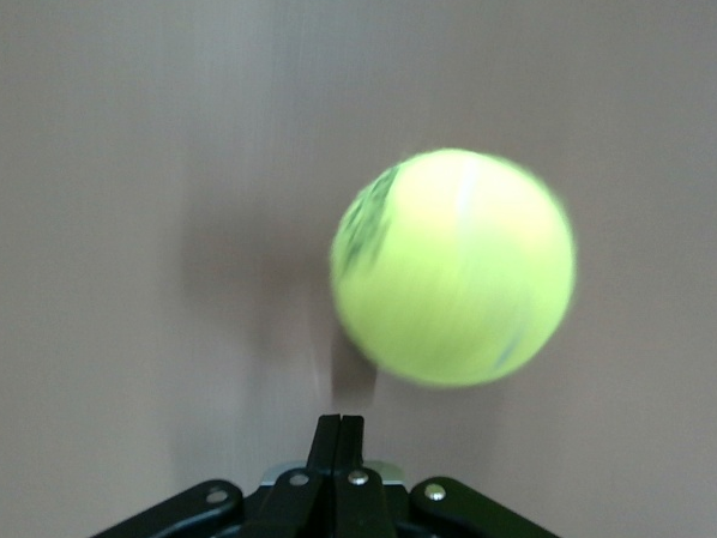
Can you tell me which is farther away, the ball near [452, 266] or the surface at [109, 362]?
Of the two, the ball near [452, 266] and the surface at [109, 362], the farther is the surface at [109, 362].
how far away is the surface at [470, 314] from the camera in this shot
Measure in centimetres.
The distance between the lens and the surface at [470, 314] is 13.7 cm.
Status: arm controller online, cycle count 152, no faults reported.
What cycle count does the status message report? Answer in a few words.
152 cycles
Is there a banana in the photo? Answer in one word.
No
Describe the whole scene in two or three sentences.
A bright yellow-green tennis ball sits above a plain greyish surface, with dark marks on its left side. A black gripper with visible screws reaches in from the bottom edge, its fingers closed together. Soft shadows fall on the surface to the left of the ball.
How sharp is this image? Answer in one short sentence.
The image is blurry, with motion blur on the ball and background.
